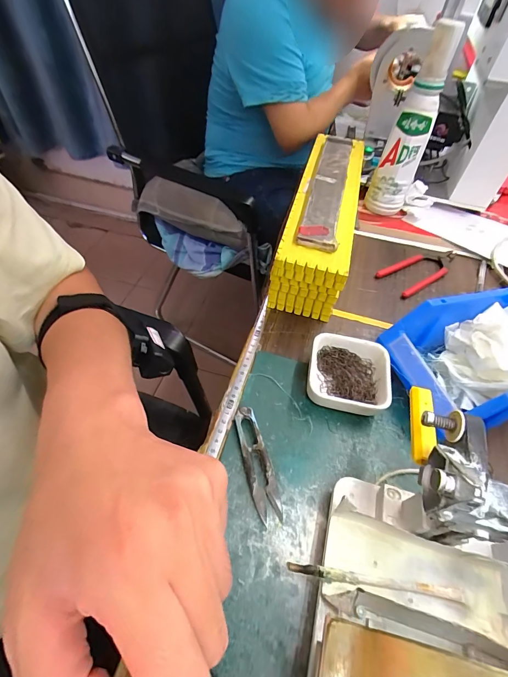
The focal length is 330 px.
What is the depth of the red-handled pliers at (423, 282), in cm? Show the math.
Edge pixels: (374, 278), (454, 255)
True size across the line of sight ≈ 12.4 cm
Size in the image = sqrt((454 - 374)^2 + (278 - 255)^2) = 83 px
Depth = focal length * true size / size in the image = 330 * 12.4 / 83 = 49.3 cm
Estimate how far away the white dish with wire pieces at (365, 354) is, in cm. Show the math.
Edge pixels: (307, 375), (391, 375)
True size across the line of sight ≈ 8.8 cm
Size in the image = 391 - 307 = 84 px
Depth = focal length * true size / size in the image = 330 * 8.8 / 84 = 34.6 cm
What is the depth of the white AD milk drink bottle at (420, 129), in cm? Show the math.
Edge pixels: (442, 17), (382, 215)
True size across the line of sight ≈ 32.0 cm
Size in the image = sqrt((442 - 382)^2 + (215 - 17)^2) = 207 px
Depth = focal length * true size / size in the image = 330 * 32.0 / 207 = 51.0 cm
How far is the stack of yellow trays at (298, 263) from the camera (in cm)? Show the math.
Edge pixels: (343, 140), (299, 315)
True size across the line of sight ≈ 26.6 cm
Size in the image = sqrt((343 - 299)^2 + (315 - 140)^2) = 180 px
Depth = focal length * true size / size in the image = 330 * 26.6 / 180 = 48.8 cm
